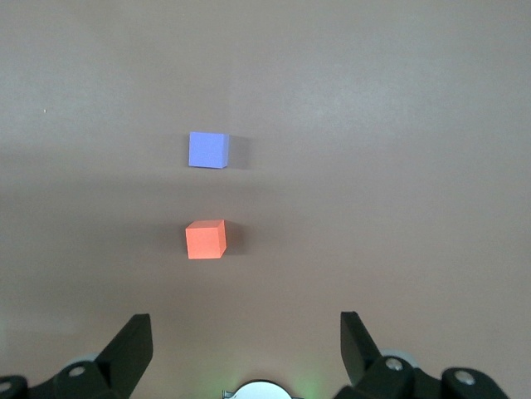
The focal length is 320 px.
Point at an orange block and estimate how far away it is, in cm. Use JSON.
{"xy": [205, 234], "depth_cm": 60.4}
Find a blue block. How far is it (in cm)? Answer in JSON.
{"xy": [209, 147], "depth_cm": 57.1}
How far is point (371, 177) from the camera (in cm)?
61.9
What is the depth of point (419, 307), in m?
0.67
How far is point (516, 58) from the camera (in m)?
0.56
